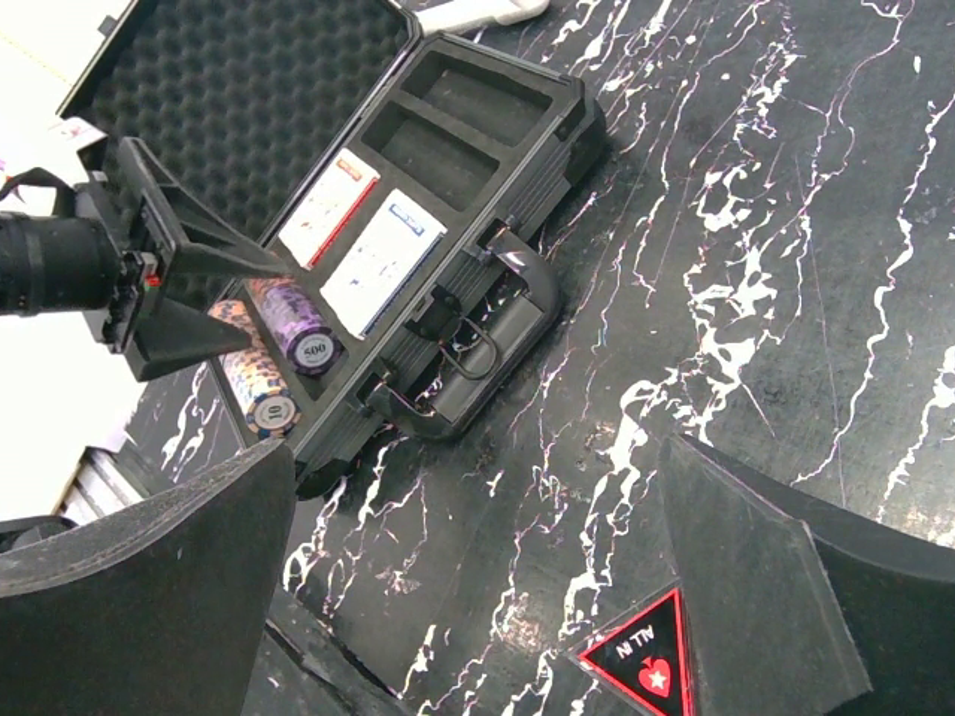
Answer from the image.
the triangle from gripper fingertips (cm): 19.3
